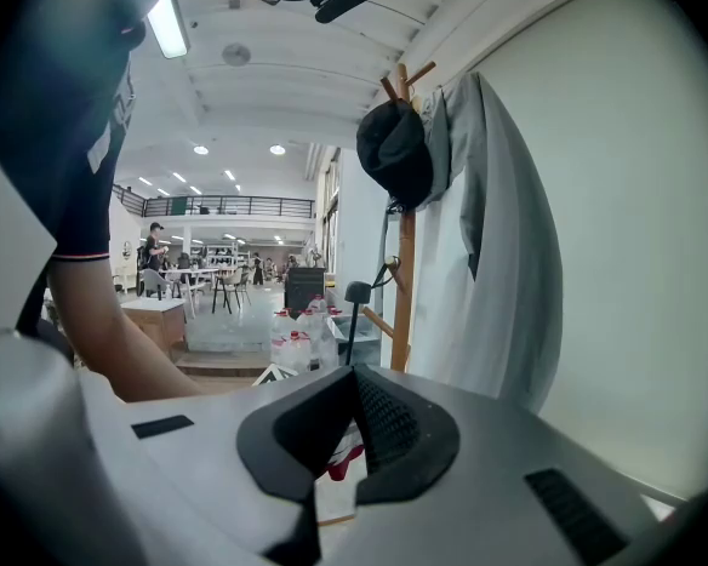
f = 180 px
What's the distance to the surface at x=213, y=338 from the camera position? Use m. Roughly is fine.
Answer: It's 1.8 meters away.
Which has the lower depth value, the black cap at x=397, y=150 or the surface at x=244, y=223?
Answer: The black cap at x=397, y=150 is closest.
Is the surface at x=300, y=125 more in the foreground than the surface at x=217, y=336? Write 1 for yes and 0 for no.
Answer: 1
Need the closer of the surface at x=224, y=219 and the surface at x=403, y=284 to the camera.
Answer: It's the surface at x=403, y=284.
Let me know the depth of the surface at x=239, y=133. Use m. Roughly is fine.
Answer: That's 1.5 meters.
